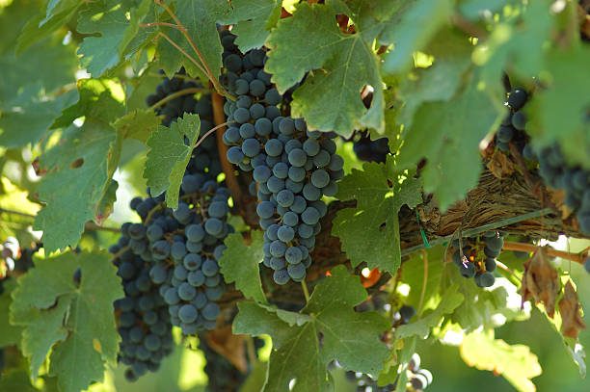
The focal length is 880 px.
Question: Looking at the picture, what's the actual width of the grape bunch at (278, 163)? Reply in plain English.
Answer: The grape bunch at (278, 163): about 7.9 centimeters.

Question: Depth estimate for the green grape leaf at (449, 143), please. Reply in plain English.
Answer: 55.8 centimeters from the camera.

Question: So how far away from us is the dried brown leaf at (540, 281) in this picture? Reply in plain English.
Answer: I'd estimate 66.5 centimeters.

